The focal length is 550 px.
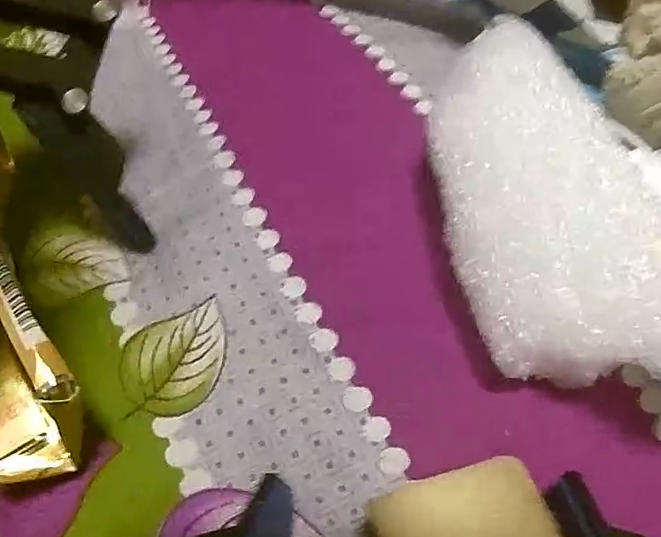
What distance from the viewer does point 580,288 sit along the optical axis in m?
0.123

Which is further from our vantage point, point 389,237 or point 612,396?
point 389,237

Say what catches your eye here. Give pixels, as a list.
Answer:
- bubble-wrap sheet [563,237]

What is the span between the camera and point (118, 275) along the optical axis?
170mm

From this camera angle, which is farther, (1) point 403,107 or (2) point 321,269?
(1) point 403,107

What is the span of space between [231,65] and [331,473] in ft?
0.542

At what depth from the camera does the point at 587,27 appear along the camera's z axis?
175 millimetres

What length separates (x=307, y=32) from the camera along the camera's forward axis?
0.220 m

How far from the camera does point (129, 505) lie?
0.132m

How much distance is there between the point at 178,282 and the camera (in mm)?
166

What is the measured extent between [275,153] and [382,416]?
98mm

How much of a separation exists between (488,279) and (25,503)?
15.0cm

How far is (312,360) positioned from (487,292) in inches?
2.00

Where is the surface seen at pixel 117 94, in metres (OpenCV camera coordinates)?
(-0.094, -0.077, 0.216)

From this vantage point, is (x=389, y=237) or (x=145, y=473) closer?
(x=145, y=473)

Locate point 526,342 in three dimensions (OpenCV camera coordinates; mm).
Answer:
(48, 18, 127)

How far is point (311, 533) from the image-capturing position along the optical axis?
125mm

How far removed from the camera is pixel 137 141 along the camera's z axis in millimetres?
199
